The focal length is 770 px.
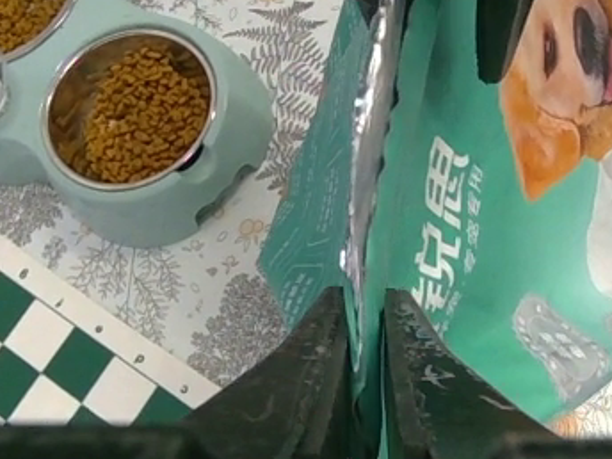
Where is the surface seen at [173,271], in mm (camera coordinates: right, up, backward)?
(-88, -28, -526)

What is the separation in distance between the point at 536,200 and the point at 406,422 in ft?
0.539

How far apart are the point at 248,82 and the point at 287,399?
1.497 feet

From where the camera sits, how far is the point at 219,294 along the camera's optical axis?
0.513 m

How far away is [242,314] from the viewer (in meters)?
0.505

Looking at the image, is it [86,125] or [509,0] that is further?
[86,125]

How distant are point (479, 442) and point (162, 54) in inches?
19.73

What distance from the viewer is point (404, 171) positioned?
15.2 cm

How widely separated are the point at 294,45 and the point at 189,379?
246 millimetres

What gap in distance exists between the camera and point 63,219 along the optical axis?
21.96 inches

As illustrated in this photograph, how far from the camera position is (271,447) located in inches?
2.94

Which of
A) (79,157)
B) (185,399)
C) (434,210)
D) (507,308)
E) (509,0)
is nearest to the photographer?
(509,0)

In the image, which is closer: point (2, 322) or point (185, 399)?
point (185, 399)

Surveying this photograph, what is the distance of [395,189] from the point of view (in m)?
0.144

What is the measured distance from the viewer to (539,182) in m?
0.233

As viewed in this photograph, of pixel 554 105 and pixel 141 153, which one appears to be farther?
pixel 141 153

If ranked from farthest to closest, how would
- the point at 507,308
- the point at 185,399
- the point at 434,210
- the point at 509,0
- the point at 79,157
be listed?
the point at 79,157 → the point at 185,399 → the point at 507,308 → the point at 434,210 → the point at 509,0

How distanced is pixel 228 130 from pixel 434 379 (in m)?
0.418

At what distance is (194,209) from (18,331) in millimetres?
149

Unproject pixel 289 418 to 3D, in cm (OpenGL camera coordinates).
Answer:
(-0.2, -2.1, -8.5)

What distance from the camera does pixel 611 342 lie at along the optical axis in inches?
10.16

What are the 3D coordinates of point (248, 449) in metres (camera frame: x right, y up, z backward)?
(-0.005, -0.021, -0.075)

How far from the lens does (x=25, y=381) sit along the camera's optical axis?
52.5cm
